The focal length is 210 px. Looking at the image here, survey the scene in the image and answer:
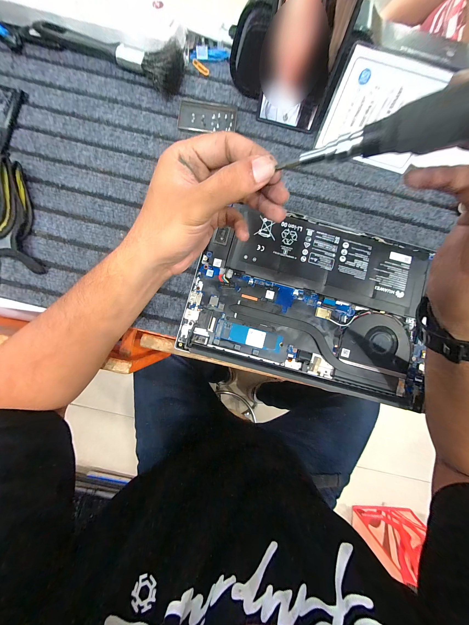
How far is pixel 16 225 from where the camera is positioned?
0.27 m

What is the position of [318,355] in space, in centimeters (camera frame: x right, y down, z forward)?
(10.7, 5.5, 26.8)

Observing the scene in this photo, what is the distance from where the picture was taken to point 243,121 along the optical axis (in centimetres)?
30.1

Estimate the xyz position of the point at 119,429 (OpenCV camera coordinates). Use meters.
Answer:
(-0.536, 0.548, 0.981)

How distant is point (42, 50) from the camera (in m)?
0.30

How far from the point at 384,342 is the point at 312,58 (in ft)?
1.11

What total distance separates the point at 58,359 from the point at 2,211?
0.737 feet

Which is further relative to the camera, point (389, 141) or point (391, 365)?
point (391, 365)

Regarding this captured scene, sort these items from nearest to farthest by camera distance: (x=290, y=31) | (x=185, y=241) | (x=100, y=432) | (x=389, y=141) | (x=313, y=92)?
(x=389, y=141)
(x=185, y=241)
(x=290, y=31)
(x=313, y=92)
(x=100, y=432)

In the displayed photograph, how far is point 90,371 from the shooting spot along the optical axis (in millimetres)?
235

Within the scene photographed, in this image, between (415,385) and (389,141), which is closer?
(389,141)

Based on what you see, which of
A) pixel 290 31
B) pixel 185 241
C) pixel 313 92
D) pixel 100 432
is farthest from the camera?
pixel 100 432

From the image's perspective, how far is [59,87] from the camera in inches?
11.73

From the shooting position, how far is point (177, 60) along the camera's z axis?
0.28 metres

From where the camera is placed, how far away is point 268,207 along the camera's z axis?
0.552ft

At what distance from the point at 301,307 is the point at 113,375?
3.238 feet

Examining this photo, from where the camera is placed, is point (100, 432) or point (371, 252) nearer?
point (371, 252)

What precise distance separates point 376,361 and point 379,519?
1.23 meters

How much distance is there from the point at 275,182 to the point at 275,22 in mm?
220

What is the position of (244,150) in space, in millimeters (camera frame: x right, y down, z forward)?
(7, -114, 148)

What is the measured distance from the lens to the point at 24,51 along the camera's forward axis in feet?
0.98

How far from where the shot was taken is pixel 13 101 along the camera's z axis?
29.0 cm

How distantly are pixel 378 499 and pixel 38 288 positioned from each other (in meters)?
1.55
